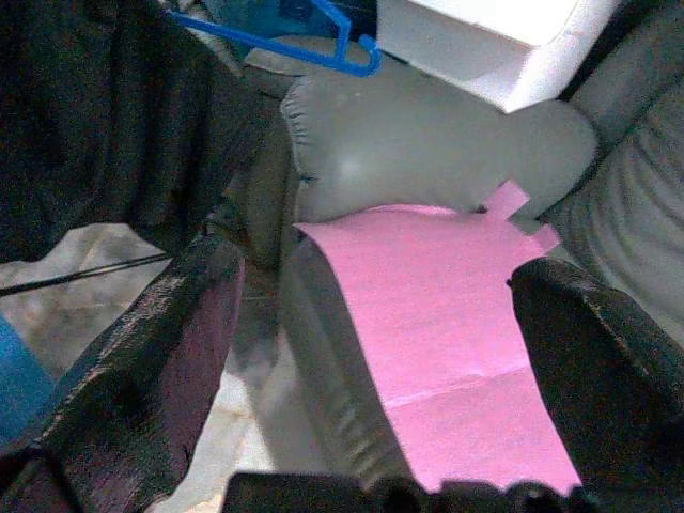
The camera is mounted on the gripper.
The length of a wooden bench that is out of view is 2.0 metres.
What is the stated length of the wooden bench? 2.0 metres
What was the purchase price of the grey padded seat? The price of the seat cannot be determined from the photo.
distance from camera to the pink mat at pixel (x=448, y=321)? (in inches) Looks like 20.2 inches.
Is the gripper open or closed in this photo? The gripper is open, with its two dark fingers spread well apart.
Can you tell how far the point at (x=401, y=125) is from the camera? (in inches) Its depth is about 23.4 inches.
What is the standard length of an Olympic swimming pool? An Olympic swimming pool is 50 metres long.
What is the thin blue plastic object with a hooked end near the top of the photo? It appears to be a blue plastic clothes hanger.
